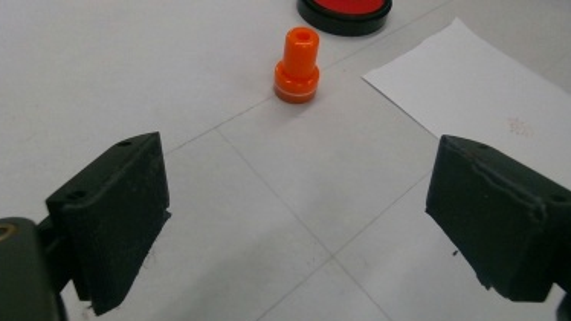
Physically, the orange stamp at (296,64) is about 3.9 centimetres in length.
